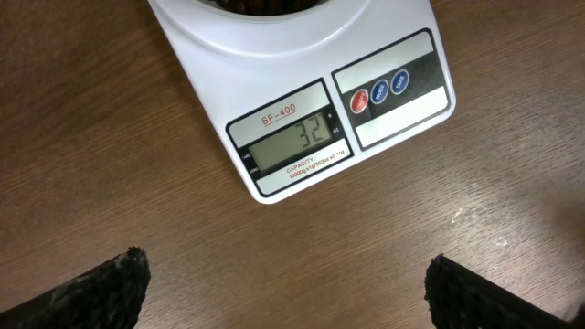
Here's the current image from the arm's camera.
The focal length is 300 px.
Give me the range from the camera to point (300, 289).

Approx. 22.8 cm

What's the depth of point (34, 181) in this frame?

Approx. 19.9 cm

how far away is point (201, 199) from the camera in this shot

Approx. 21.1 cm

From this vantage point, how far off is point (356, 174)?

Approx. 21.7 cm

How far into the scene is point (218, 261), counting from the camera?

Approx. 21.9 cm

